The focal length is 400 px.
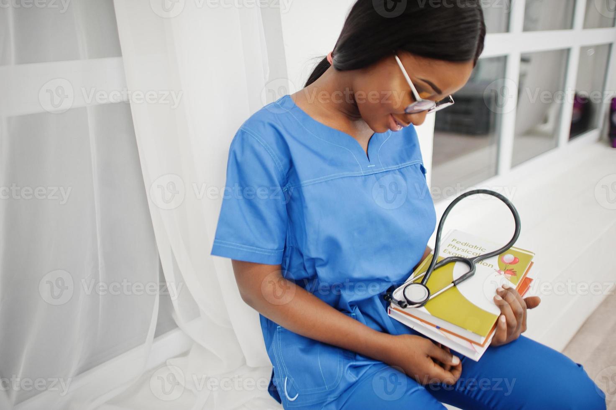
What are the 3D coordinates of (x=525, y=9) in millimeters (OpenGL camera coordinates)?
(1180, 1059, -2168)

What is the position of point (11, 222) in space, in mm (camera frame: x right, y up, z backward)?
(-646, -38, -869)

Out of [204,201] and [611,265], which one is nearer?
[204,201]

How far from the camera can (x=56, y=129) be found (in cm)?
89

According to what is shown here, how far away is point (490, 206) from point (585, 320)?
659mm

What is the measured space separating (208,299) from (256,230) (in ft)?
1.49

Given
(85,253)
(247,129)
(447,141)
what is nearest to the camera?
(247,129)

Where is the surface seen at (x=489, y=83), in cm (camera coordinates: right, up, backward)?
(104, 70, -229)

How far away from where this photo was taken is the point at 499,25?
6.68 feet

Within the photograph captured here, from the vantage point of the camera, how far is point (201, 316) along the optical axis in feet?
3.93

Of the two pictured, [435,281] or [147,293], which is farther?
[147,293]

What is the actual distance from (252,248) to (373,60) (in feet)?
1.36

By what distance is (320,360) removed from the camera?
82cm

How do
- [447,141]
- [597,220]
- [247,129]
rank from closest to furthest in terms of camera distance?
[247,129] → [597,220] → [447,141]

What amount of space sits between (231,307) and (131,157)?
18.6 inches

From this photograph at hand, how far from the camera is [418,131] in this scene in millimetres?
1460

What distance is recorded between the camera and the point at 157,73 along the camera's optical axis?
923 millimetres

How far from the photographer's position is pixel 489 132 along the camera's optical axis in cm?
237

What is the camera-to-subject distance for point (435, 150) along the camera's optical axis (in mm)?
3543

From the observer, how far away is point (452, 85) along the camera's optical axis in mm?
741

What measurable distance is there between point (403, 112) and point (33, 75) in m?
0.77

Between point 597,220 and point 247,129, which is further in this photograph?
point 597,220

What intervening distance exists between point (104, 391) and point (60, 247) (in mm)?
426
